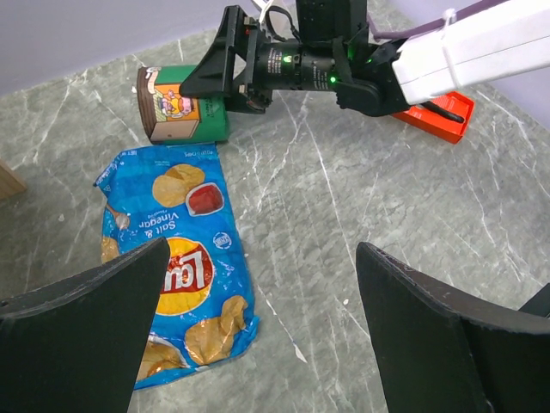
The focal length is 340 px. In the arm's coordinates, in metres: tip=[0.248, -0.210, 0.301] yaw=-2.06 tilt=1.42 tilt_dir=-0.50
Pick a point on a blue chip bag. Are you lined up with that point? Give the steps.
Blue chip bag: pixel (177, 267)
Spot straight below the gripper: (247, 346)
Error right in the image ≈ -0.091 m
Error up in the image ≈ 0.086 m
Image right, in the arm's axes = (cos(yaw), sin(yaw)) = (cos(-2.06), sin(-2.06)) = (-0.470, -0.883)
Image up, in the arm's axes = (-sin(yaw), cos(yaw)) = (0.883, -0.470)
Move = error right × image right + error up × image up = -0.091 × (-0.470, -0.883) + 0.086 × (0.883, -0.470) = (0.119, 0.040) m
Target = tip + move = (0.248, -0.210) + (0.119, 0.040) = (0.367, -0.170) m
Distance to move = √(0.119² + 0.040²) = 0.126 m
Lined up (within 0.02 m)? 0.126 ≥ 0.02, so no
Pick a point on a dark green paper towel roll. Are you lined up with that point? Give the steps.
Dark green paper towel roll: pixel (184, 105)
Spot straight below the gripper: (247, 346)
Error right in the image ≈ -0.101 m
Error up in the image ≈ 0.279 m
Image right, in the arm's axes = (cos(yaw), sin(yaw)) = (cos(-2.06), sin(-2.06)) = (-0.470, -0.883)
Image up, in the arm's axes = (-sin(yaw), cos(yaw)) = (0.883, -0.470)
Move = error right × image right + error up × image up = -0.101 × (-0.470, -0.883) + 0.279 × (0.883, -0.470) = (0.294, -0.042) m
Target = tip + move = (0.248, -0.210) + (0.294, -0.042) = (0.542, -0.252) m
Distance to move = √(0.294² + (-0.042)²) = 0.297 m
Lined up (within 0.02 m)? 0.297 ≥ 0.02, so no
